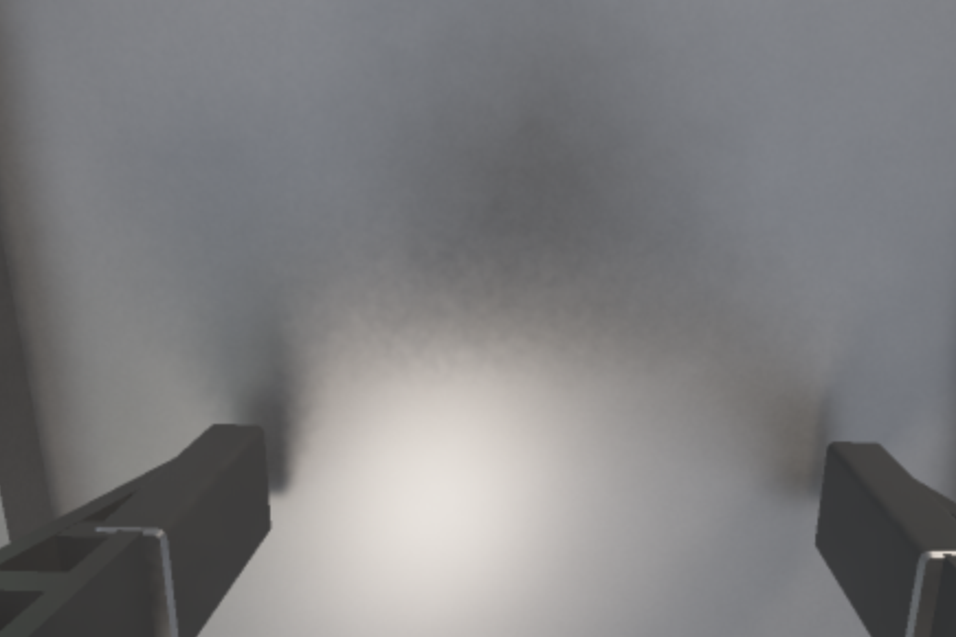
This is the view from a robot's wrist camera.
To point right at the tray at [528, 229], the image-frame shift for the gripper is up.
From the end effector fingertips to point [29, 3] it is 10 cm.
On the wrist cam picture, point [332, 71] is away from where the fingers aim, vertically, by 6 cm up.
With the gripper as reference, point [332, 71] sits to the left.
